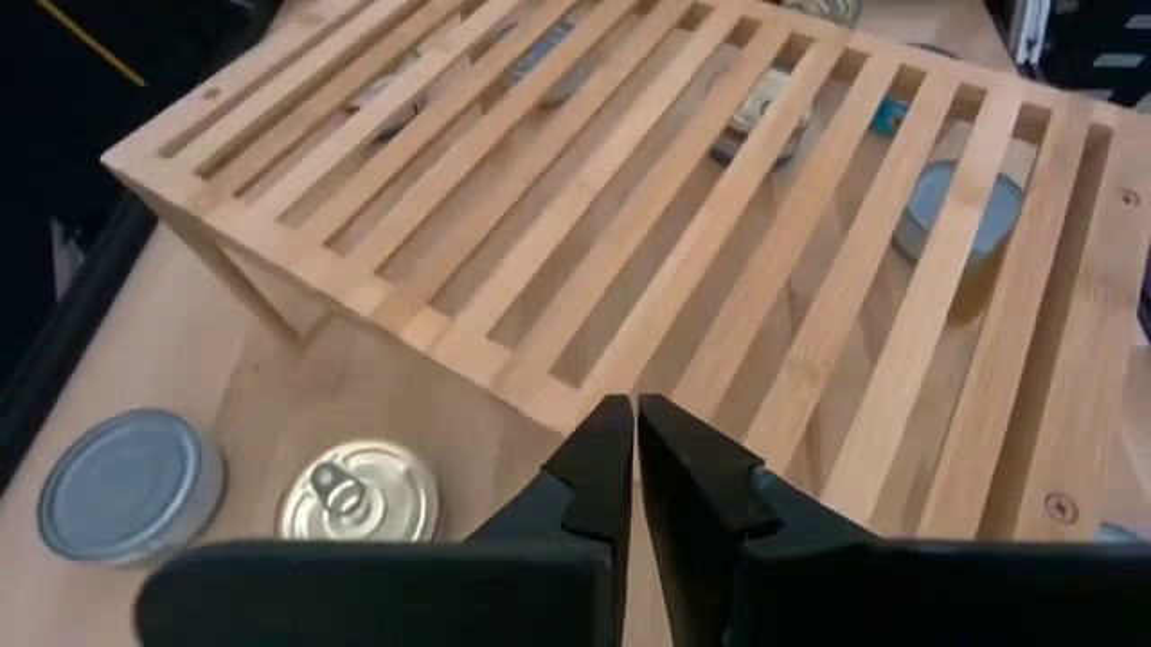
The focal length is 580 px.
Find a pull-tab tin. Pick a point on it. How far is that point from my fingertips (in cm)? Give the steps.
Where the fingertips would meet: at (634, 430), depth ≈ 11.0 cm
Pull-tab tin: at (356, 498), depth ≈ 30.8 cm
Forward = object depth − fingertip depth = 30.8 − 11.0 = 19.8 cm
Right of the fingertips ≈ -12.9 cm
Down from the fingertips ≈ 7.1 cm
Distance = √(forward² + right² + down²) = √(19.8² + (-12.9)² + 7.1²) = 24.7 cm
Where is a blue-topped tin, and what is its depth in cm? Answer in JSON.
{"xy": [124, 486], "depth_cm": 34.6}
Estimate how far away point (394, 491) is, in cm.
31.3
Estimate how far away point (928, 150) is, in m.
0.25
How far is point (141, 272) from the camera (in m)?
0.45
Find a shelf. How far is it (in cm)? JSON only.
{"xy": [954, 207], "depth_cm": 22.9}
